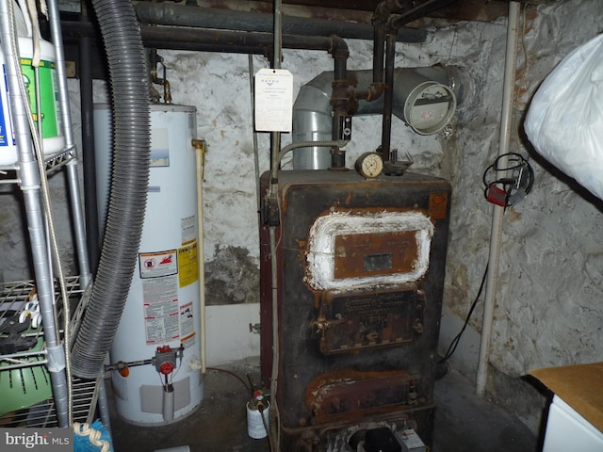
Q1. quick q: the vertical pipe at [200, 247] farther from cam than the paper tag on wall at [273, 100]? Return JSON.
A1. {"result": true}

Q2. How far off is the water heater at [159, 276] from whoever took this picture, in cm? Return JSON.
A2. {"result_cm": 218.3}

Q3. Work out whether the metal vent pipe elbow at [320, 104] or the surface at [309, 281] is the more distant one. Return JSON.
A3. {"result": "metal vent pipe elbow at [320, 104]"}

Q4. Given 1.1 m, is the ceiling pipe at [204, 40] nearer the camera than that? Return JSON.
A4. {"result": false}

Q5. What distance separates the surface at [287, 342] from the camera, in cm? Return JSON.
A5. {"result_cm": 194.4}

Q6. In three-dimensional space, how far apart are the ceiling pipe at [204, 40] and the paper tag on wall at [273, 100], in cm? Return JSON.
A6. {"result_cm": 45.2}

